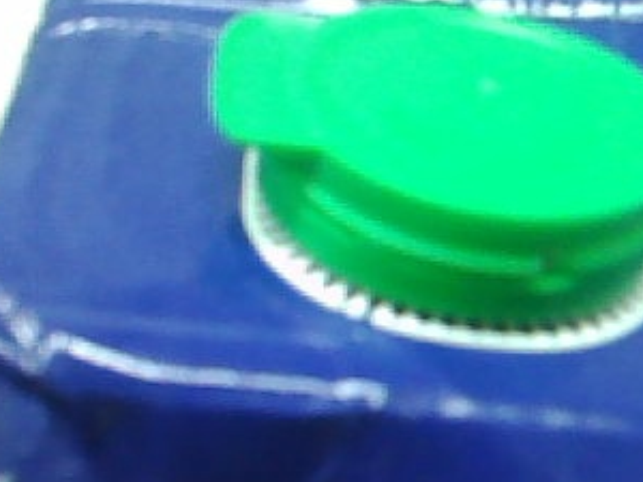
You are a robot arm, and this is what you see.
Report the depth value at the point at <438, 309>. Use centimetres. 6.0
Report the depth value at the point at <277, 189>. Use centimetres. 6.4
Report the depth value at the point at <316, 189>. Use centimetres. 6.1
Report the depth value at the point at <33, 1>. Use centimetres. 31.9
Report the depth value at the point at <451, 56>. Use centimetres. 6.8
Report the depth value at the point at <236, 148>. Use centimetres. 7.2
